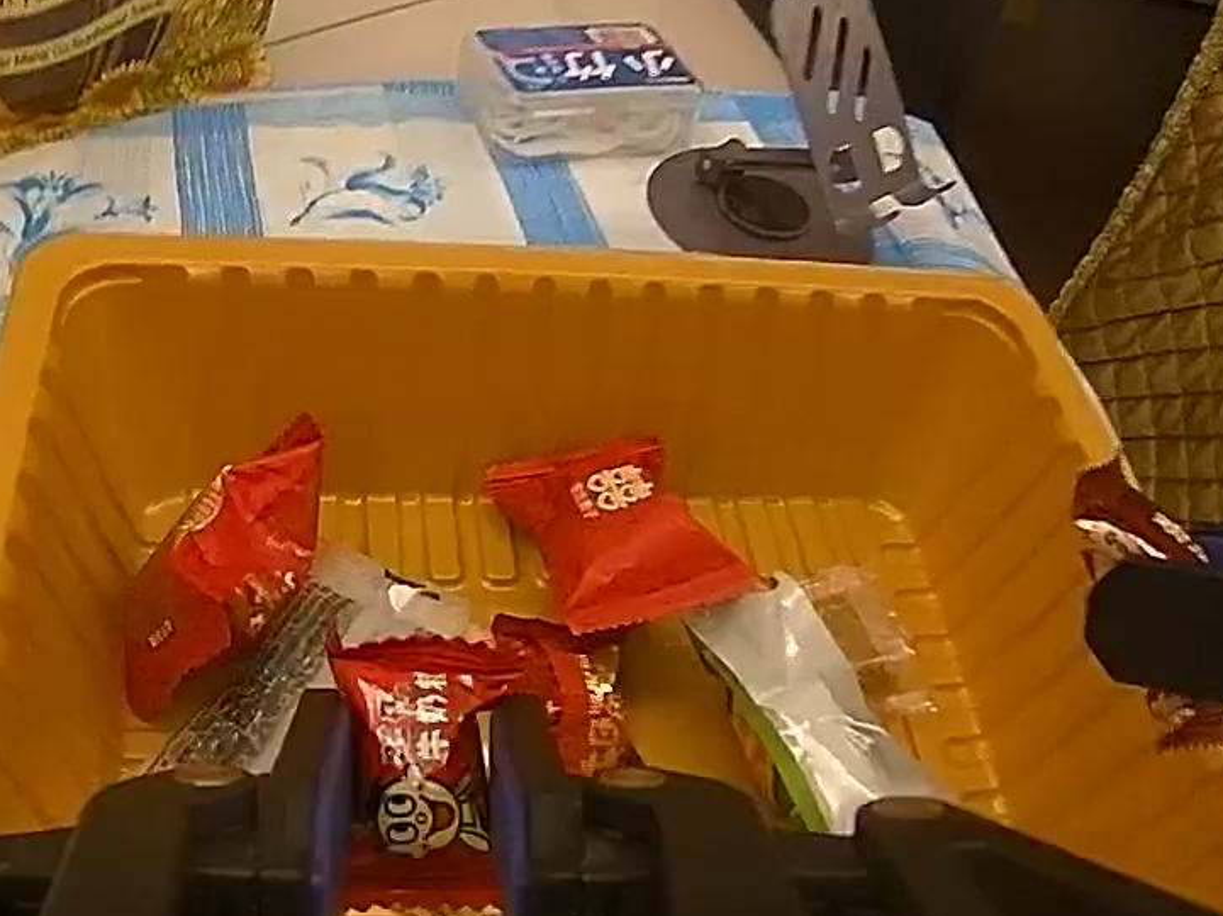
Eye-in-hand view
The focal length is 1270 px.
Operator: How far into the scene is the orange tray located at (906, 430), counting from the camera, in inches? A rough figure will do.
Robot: 14 in
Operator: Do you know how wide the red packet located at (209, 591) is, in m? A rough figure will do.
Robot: 0.03 m
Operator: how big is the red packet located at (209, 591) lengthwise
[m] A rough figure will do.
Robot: 0.07 m
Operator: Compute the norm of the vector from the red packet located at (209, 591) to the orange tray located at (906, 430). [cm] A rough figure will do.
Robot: 20 cm
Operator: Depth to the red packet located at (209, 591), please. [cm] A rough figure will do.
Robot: 27 cm
